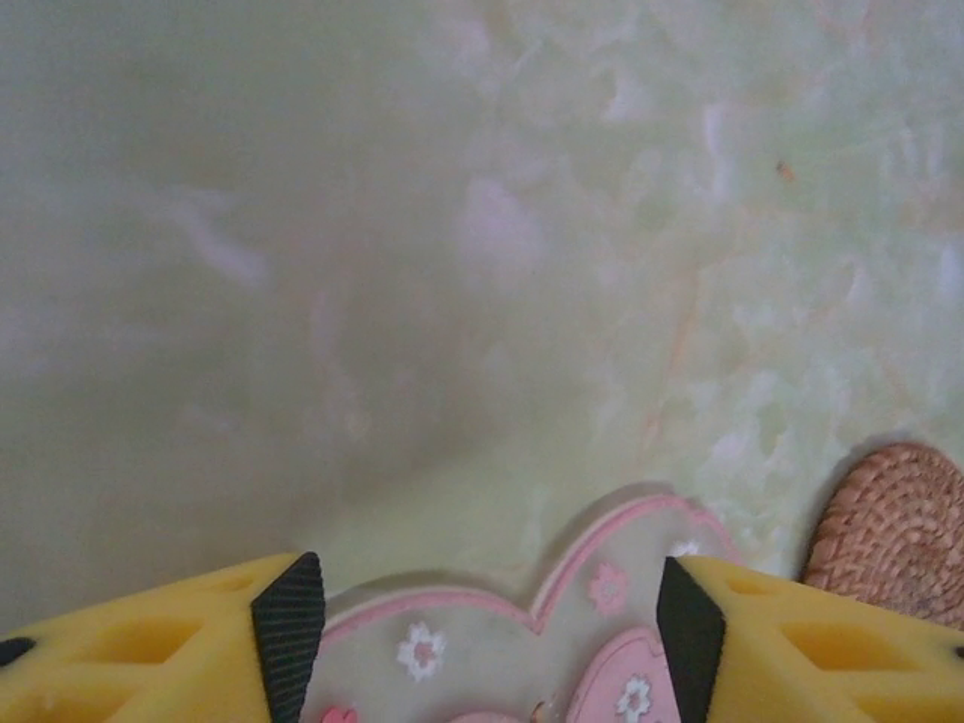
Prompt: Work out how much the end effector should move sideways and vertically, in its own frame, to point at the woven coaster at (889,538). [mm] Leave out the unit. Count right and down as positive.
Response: [117, 57]

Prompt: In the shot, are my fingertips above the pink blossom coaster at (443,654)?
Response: Yes.

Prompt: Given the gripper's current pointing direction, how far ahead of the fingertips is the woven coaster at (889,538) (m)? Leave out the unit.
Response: 0.059

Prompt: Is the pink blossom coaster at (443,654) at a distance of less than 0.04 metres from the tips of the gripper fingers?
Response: Yes.

